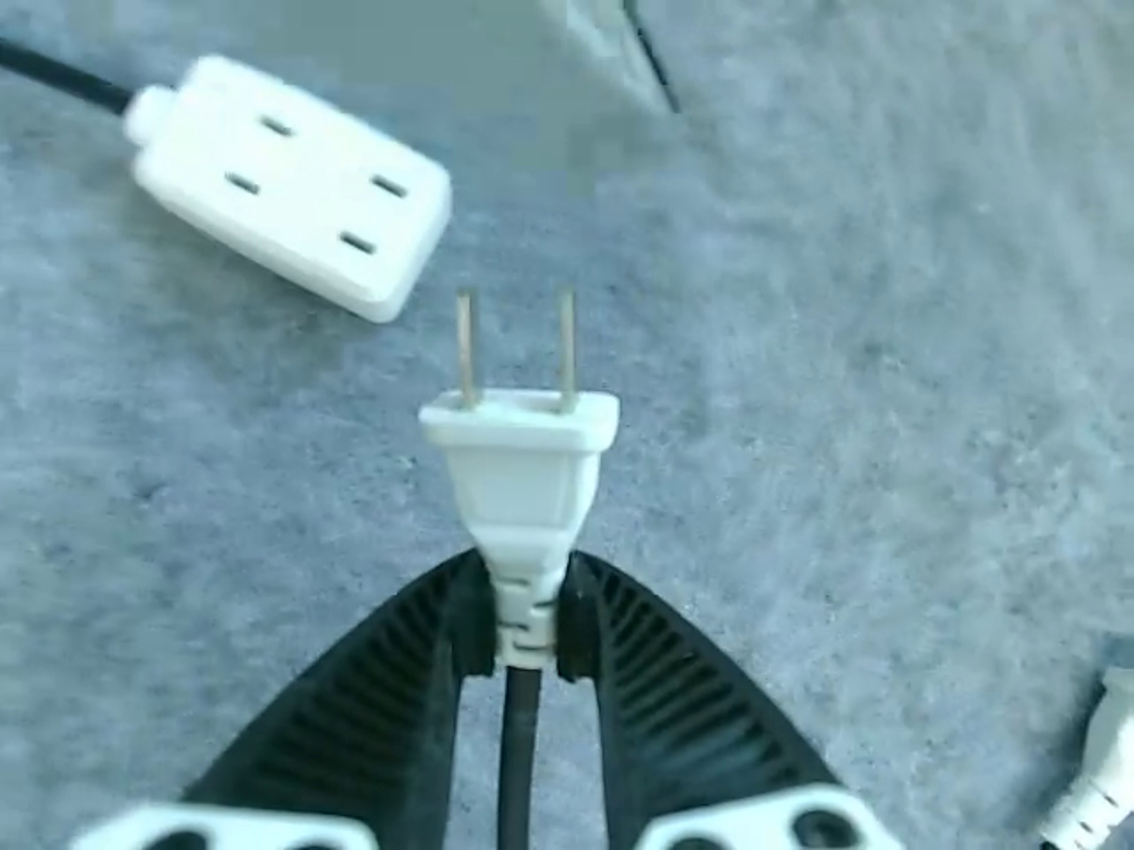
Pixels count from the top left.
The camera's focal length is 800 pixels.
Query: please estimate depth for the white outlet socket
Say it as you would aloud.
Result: Fourteen centimetres.
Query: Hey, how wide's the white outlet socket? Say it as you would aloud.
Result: Three centimetres.
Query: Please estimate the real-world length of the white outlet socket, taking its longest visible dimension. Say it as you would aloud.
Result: Six centimetres.
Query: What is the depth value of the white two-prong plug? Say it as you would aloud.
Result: Eleven centimetres.
